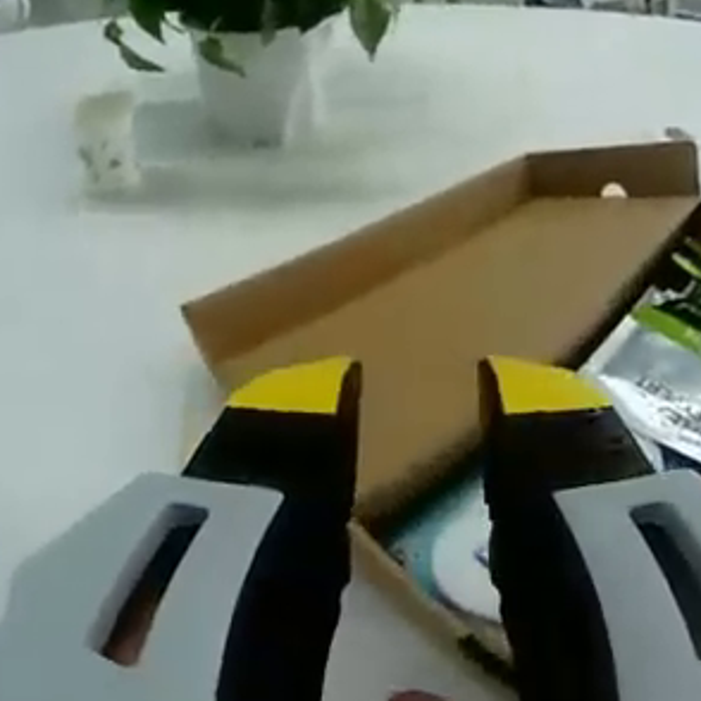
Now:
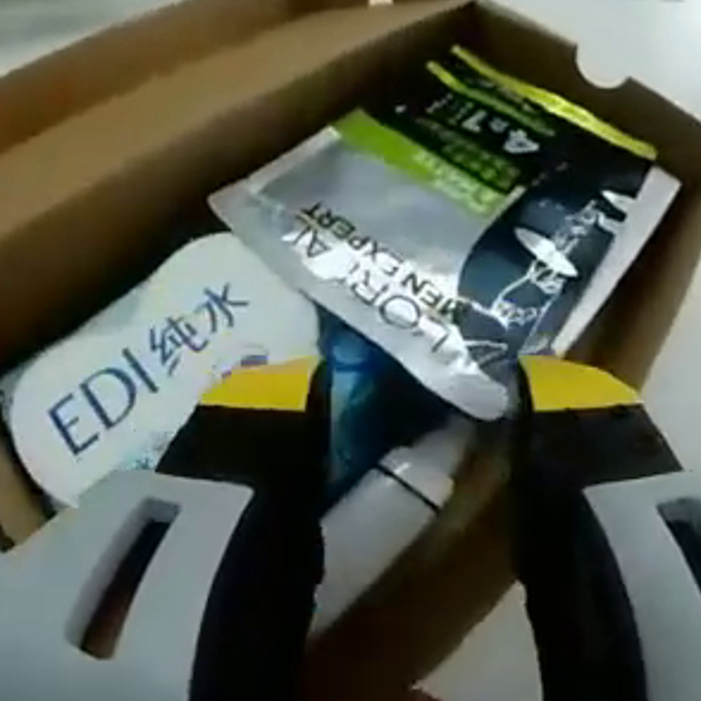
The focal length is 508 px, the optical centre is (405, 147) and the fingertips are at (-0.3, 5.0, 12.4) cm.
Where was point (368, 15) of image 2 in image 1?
[613, 210]
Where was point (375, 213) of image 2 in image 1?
[679, 379]
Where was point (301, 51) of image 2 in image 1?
[583, 252]
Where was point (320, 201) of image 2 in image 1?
[644, 375]
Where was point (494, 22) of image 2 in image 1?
out of view
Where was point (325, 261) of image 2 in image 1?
[659, 415]
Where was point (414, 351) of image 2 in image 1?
out of view
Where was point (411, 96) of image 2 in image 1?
[665, 282]
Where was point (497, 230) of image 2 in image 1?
out of view
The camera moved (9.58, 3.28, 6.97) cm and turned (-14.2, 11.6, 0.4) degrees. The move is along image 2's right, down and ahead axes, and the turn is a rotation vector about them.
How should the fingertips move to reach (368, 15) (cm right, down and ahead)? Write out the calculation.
Same point in image 1: (613, 210)
Lens distortion: too large to triangulate
Depth ~ 27.2 cm
Right of the camera = (x - centre x) * depth / focal length = (368 - 405) * 27.2 / 508 = -2.0 cm
Down from the camera = (y - centre y) * depth / focal length = (15 - 147) * 27.2 / 508 = -7.1 cm
Offset = (right, down, depth) - fingertips = (-2.0, -7.1, 27.2) - (-0.3, 5.0, 12.4) = (-1.7, -12.1, 14.8) cm
Would closing now pinch that exact spot? no
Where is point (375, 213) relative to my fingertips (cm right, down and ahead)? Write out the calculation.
Same point in image 1: (679, 379)
Lens distortion: too large to triangulate
Depth ~ 17.1 cm
Right of the camera = (x - centre x) * depth / focal length = (375 - 405) * 17.1 / 508 = -1.0 cm
Down from the camera = (y - centre y) * depth / focal length = (213 - 147) * 17.1 / 508 = 2.2 cm
Offset = (right, down, depth) - fingertips = (-1.0, 2.2, 17.1) - (-0.3, 5.0, 12.4) = (-0.7, -2.8, 4.7) cm
Would closing now pinch that exact spot? no
